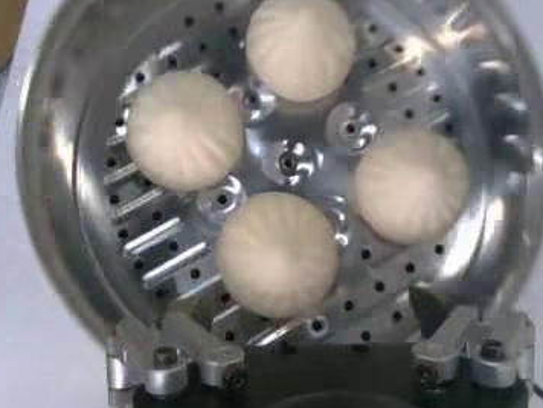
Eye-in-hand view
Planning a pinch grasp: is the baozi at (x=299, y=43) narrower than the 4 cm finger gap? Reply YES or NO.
NO

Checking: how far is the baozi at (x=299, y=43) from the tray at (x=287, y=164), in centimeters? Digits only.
8.0

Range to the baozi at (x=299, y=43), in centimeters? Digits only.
31.4

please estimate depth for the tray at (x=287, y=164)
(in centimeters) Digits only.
34.6

